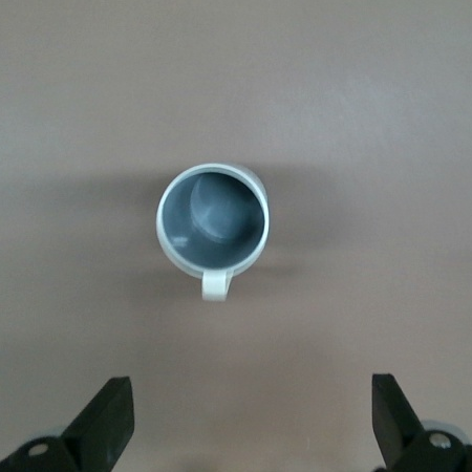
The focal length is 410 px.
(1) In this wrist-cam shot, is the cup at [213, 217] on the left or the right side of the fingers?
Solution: left
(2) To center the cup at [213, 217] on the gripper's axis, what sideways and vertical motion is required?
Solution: left 5 centimeters and up 5 centimeters
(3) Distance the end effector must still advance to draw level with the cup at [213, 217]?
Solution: 23 centimeters
